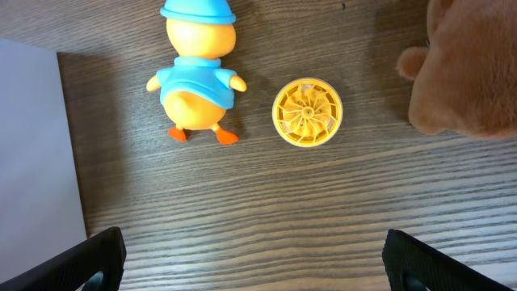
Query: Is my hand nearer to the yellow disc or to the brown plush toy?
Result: I'd say the yellow disc.
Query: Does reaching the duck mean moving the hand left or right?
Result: Left, as far as I can tell.
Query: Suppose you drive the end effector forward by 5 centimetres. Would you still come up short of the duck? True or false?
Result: True.
